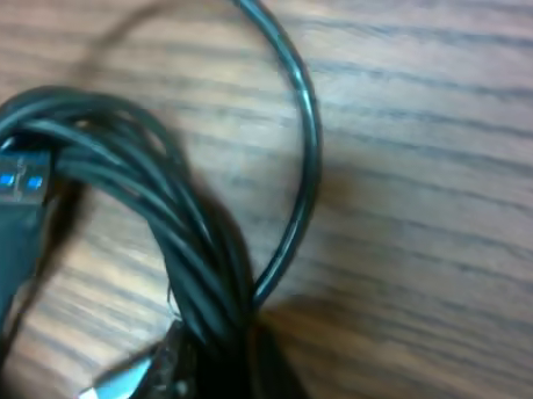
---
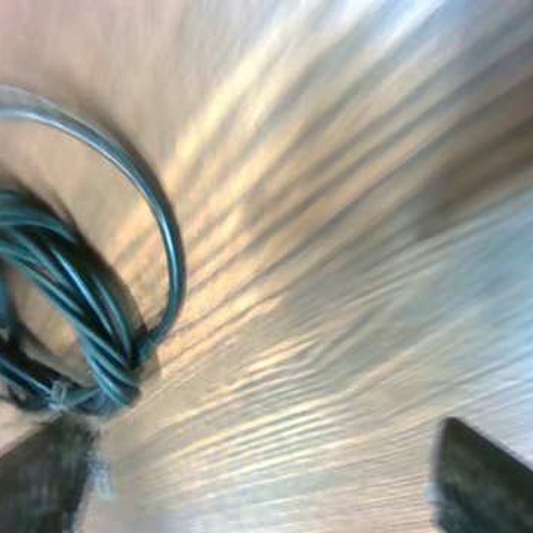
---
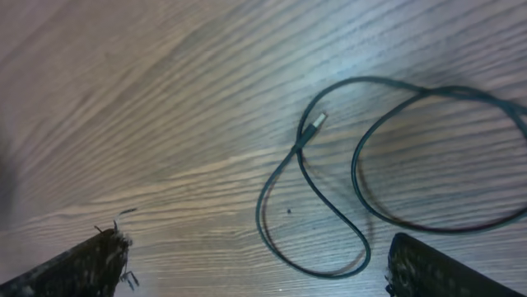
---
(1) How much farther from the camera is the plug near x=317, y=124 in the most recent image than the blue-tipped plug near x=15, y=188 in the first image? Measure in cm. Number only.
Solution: 10.7
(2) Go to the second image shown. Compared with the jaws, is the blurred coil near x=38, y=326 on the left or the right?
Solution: left
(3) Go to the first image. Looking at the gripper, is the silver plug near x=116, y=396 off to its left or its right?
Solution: left
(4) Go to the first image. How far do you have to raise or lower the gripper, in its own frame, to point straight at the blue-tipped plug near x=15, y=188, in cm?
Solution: up: 3.4
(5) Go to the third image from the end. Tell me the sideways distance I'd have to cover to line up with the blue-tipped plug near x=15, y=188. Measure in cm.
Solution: left: 5.8
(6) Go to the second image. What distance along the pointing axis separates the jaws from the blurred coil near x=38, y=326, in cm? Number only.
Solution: 12.7
